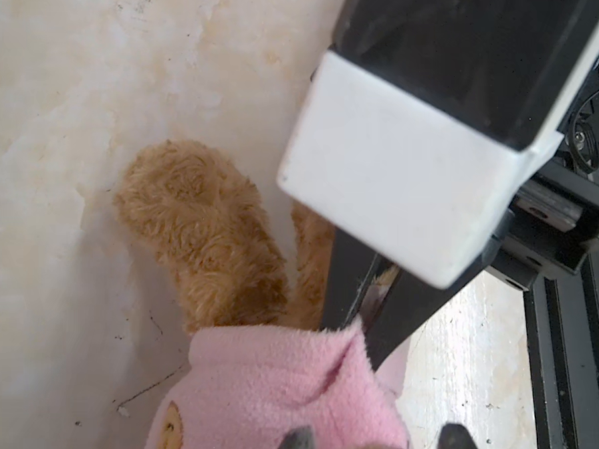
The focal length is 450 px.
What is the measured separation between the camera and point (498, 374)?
26.8 cm

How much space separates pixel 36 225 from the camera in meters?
0.29

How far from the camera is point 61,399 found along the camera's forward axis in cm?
26.1

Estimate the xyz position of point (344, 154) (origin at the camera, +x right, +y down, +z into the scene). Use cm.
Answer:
(0.7, -0.9, 6.2)

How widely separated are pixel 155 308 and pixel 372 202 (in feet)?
0.78

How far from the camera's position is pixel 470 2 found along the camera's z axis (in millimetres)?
50

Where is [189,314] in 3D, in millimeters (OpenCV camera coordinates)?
(-45, 36, 208)

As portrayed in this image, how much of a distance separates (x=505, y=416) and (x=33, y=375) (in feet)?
0.86

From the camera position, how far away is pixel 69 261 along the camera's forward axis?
28.7cm

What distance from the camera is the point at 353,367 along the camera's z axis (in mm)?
132

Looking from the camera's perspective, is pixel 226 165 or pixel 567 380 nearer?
pixel 226 165

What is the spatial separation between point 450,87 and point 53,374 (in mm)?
272

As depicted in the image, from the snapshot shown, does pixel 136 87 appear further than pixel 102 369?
Yes

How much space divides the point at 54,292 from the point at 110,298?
0.03 metres

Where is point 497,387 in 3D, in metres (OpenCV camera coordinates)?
(0.124, 0.094, 0.265)

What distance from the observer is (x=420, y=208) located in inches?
2.31

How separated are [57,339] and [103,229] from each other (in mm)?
61

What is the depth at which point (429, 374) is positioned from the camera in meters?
0.27

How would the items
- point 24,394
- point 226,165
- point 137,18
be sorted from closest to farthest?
point 226,165 < point 24,394 < point 137,18

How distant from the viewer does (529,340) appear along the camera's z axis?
28.0 cm

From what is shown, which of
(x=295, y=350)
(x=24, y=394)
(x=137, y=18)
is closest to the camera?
(x=295, y=350)

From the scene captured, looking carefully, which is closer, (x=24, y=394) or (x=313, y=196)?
(x=313, y=196)

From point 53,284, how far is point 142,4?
0.666ft
